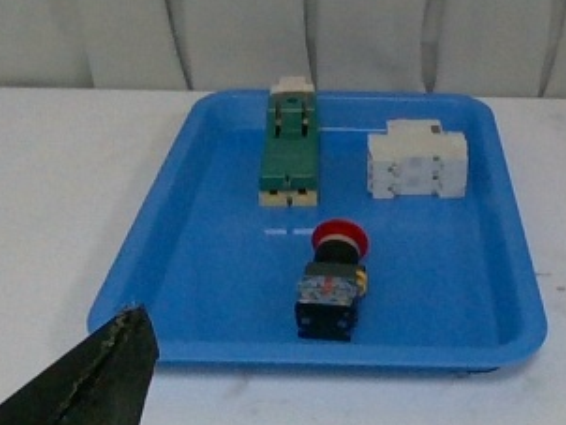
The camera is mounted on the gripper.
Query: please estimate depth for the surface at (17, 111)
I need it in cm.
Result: 74.7
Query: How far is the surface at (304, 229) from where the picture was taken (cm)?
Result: 56.4
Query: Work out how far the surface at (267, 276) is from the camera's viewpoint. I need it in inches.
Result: 20.5
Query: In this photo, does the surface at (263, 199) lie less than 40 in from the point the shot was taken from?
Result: Yes.
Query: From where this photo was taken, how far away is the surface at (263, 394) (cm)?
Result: 43.8
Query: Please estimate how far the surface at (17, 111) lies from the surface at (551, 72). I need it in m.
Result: 0.517
